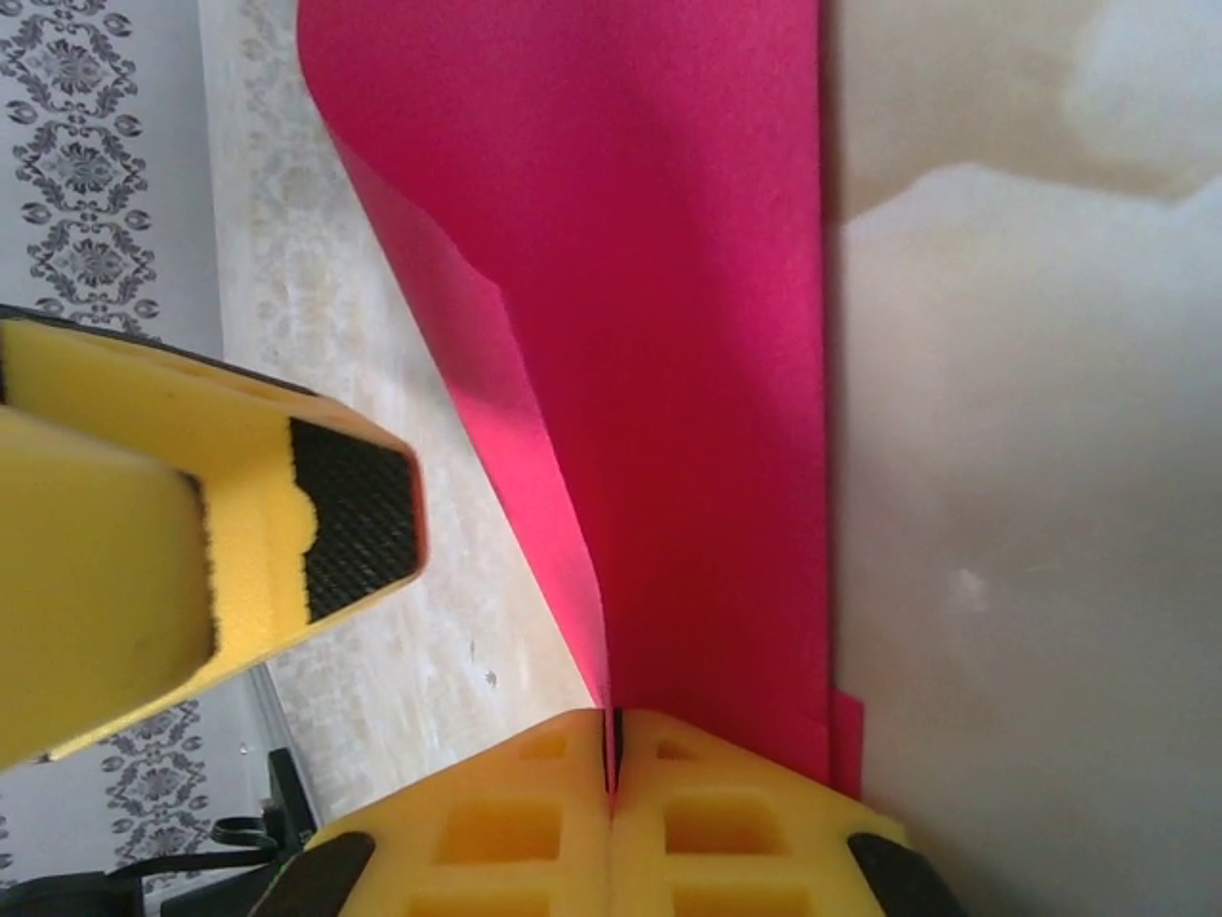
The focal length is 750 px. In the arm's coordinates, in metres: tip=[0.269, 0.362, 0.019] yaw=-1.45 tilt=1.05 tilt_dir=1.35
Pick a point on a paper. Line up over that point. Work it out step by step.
Paper: pixel (667, 344)
Spot straight below the gripper: (678, 730)
Offset right in the image ≈ 0.006 m
Offset up in the image ≈ 0.051 m
Image right, in the arm's axes = (cos(yaw), sin(yaw)) = (cos(-1.45), sin(-1.45)) = (0.121, -0.993)
Image up, in the arm's axes = (-sin(yaw), cos(yaw)) = (0.993, 0.121)
Move = offset right × image right + offset up × image up = 0.006 × (0.121, -0.993) + 0.051 × (0.993, 0.121) = (0.051, 0.000) m
Target = tip + move = (0.269, 0.362) + (0.051, 0.000) = (0.320, 0.362) m
Distance to move = √(0.051² + 0.000²) = 0.051 m
Lined up before the move (within 0.02 m)? 0.051 ≥ 0.02, so no
